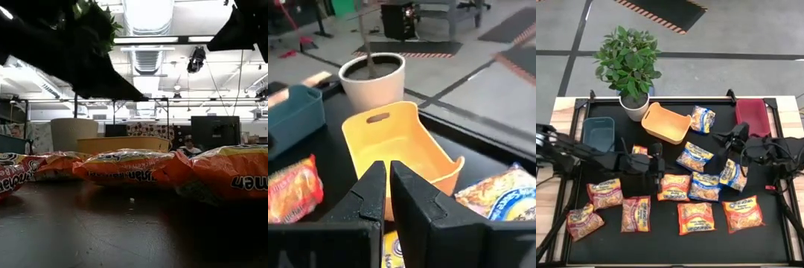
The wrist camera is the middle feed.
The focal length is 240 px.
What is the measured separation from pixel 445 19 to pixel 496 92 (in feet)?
5.04

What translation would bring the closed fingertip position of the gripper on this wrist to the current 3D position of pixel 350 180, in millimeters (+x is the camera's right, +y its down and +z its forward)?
(-90, 66, 323)

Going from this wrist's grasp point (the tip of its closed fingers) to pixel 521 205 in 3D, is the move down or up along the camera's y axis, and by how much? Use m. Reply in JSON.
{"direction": "down", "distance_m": 0.073}

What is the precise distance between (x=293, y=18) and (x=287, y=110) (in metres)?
4.55

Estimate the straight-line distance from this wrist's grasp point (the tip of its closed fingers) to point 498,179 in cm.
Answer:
29.6

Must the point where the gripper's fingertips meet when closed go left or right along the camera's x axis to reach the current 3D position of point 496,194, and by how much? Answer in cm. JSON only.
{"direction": "right", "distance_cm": 13.0}

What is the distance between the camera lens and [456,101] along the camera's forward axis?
2145 mm

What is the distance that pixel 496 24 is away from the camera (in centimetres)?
349.6

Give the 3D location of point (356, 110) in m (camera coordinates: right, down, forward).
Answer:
(-0.095, -0.048, 0.492)

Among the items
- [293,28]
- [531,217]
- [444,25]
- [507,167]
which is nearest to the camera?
[531,217]

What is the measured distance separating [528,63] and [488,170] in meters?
2.46

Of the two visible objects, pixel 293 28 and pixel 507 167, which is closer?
pixel 507 167

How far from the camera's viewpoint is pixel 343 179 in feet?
1.43

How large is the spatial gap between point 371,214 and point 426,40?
3575 millimetres

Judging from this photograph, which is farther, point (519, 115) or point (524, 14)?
point (524, 14)

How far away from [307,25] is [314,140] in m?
4.88

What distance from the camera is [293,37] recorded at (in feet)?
14.18

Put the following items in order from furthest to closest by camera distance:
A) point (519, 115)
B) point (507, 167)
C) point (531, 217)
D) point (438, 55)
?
point (438, 55)
point (519, 115)
point (507, 167)
point (531, 217)

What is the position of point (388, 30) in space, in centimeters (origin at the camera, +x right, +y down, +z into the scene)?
(-21.2, -152.5, 357.3)

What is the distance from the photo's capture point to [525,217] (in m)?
0.32

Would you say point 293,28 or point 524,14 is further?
point 293,28

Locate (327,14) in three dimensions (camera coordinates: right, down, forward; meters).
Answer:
(-1.550, -2.476, 4.859)

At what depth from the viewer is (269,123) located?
0.55 metres

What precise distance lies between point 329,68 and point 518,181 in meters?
3.03

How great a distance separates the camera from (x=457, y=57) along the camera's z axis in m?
2.84

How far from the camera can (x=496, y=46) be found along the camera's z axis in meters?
2.94

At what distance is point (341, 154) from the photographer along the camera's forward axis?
0.49m
